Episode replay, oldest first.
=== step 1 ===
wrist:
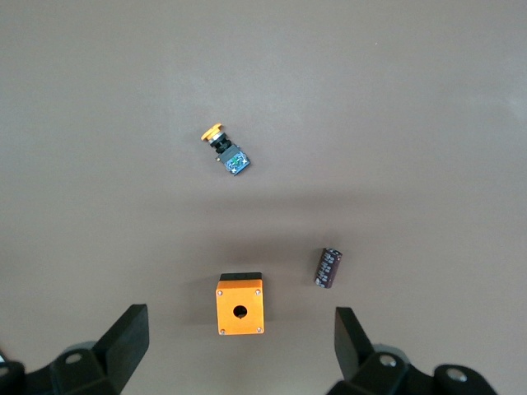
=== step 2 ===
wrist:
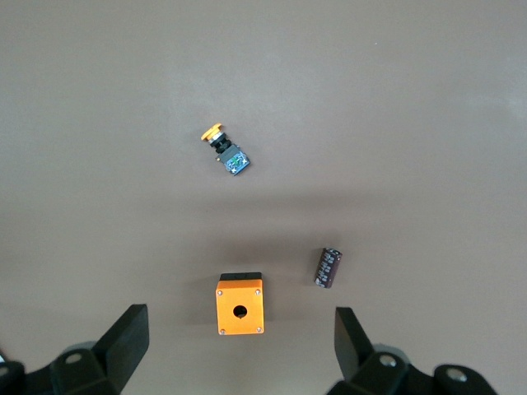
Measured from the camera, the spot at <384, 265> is twenty-two inches away.
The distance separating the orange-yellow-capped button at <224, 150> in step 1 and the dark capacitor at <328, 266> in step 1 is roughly ten inches.
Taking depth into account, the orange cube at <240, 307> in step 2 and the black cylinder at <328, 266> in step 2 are six inches apart.
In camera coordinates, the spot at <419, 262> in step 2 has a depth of twenty-two inches.
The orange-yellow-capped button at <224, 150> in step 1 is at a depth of nineteen inches.
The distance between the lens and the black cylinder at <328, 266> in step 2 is twenty-one inches.
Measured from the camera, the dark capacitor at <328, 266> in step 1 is twenty-one inches away.
